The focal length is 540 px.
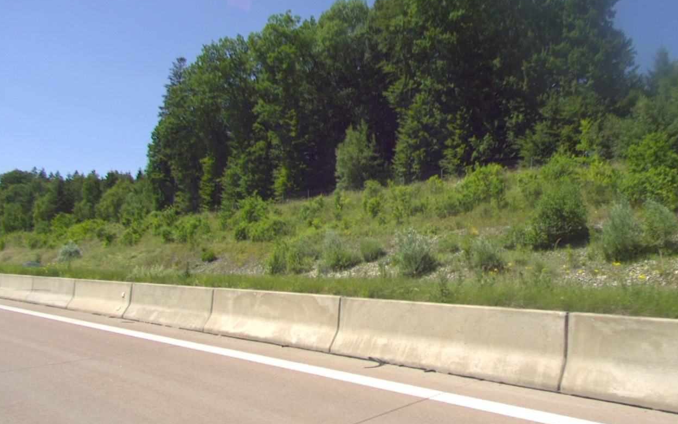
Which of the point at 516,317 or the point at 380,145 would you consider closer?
the point at 516,317

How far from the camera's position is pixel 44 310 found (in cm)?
1529

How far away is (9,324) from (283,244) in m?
34.3

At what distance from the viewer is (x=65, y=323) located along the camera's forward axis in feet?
40.5

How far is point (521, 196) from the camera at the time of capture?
43.3m

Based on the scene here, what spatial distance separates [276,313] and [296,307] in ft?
1.67

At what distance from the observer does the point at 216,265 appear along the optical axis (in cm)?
5612

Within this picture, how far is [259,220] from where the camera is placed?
2560 inches

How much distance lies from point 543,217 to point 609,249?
17.5ft

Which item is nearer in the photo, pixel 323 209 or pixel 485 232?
pixel 485 232

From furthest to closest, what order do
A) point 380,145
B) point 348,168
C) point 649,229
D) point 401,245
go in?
1. point 380,145
2. point 348,168
3. point 401,245
4. point 649,229

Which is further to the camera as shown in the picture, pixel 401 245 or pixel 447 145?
pixel 447 145

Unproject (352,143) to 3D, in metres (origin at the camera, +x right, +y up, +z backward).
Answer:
(1.86, 8.54, -71.01)

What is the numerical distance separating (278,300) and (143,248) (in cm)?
7071

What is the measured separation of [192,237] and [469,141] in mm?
34089

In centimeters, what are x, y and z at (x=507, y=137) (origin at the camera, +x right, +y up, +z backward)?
(1875, 803, -5958)

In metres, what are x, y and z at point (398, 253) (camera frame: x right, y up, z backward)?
(4.42, -2.97, -39.40)

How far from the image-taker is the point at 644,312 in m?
5.35

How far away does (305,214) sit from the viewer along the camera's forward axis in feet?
190

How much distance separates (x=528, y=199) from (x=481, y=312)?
1449 inches

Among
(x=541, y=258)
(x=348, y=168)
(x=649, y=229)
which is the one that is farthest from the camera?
(x=348, y=168)

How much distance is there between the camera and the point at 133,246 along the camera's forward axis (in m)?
79.5

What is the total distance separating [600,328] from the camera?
211 inches
